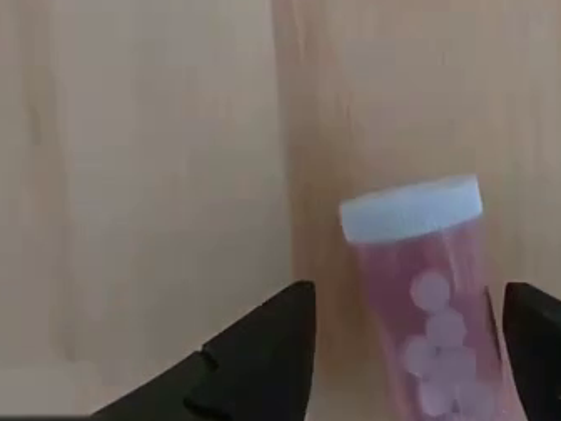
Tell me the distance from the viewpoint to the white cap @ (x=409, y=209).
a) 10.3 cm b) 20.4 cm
a
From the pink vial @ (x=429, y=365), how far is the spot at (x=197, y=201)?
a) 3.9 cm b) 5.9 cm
b
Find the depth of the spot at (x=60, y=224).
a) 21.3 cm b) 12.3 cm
b
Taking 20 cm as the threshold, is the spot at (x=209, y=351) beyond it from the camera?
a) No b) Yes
a
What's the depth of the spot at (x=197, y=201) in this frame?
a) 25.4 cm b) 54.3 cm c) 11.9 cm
c
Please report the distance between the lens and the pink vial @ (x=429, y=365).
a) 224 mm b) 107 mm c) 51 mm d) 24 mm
b
